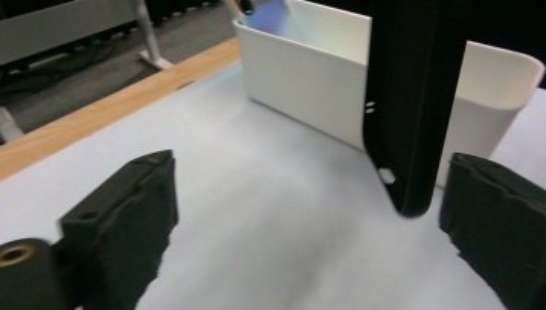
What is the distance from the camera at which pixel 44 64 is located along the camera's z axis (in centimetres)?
186.7

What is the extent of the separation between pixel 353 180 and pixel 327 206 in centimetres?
4.0

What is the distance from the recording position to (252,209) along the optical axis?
28.6 cm

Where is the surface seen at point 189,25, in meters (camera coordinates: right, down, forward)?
(-0.548, -0.857, 2.207)

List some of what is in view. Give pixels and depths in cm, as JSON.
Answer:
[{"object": "shiny phone", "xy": [256, 2], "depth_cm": 35.8}, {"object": "white bin", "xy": [314, 74], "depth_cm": 31.1}]

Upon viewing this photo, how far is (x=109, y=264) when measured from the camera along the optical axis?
0.213 feet

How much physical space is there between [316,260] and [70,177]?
248 millimetres

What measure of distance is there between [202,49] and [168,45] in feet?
0.74

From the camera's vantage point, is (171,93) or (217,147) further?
(171,93)

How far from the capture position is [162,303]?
0.751 feet

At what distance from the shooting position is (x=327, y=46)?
0.39 metres

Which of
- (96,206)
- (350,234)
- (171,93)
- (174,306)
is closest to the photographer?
(96,206)

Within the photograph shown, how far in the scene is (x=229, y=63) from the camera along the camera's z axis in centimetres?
52.6

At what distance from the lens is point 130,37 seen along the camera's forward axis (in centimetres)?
209.7

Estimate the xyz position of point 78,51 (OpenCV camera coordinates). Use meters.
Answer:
(-1.141, -0.610, 1.964)

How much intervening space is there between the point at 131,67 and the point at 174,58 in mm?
234

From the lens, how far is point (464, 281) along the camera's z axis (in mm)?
231

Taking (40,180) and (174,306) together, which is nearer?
(174,306)
